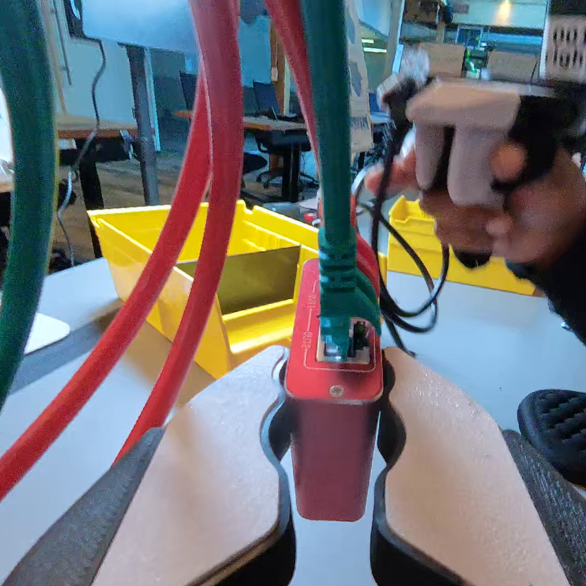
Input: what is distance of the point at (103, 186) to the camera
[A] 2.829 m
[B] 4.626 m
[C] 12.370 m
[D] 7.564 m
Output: B
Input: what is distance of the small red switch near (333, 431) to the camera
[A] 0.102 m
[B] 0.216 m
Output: A
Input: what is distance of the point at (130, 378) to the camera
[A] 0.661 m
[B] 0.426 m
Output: B
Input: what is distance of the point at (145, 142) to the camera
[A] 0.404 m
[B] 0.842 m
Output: B
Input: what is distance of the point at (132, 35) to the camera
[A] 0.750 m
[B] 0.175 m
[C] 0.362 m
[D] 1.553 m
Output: A
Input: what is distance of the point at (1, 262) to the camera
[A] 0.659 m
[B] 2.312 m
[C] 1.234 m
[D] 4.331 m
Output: B
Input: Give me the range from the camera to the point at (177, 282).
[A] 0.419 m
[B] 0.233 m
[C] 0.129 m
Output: A
